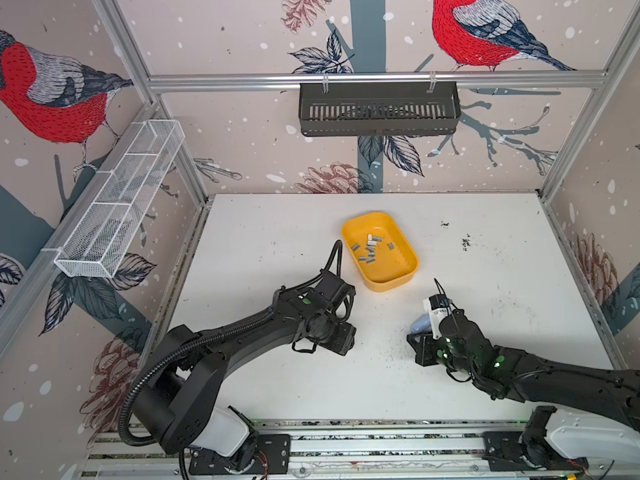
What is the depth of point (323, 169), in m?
1.203
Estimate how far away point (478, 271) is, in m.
1.065
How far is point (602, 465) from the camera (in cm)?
73.3
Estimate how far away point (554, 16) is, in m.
0.846
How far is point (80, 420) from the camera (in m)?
0.743
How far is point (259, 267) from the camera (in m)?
1.077
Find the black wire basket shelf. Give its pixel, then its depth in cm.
(339, 111), 108.0 cm
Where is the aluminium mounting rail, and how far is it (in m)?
(380, 451), 0.764 m
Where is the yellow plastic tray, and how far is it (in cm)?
(382, 257), 107.6 cm
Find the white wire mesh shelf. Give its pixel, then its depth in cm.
(94, 244), 71.6 cm
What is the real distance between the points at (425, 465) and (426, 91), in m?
0.868
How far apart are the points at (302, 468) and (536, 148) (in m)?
1.081
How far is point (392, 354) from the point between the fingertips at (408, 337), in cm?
6.9
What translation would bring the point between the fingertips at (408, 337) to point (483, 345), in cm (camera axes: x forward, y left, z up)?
-19.3, -11.1, 4.5
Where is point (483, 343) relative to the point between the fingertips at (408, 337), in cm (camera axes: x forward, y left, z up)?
-19.3, -11.0, 4.8
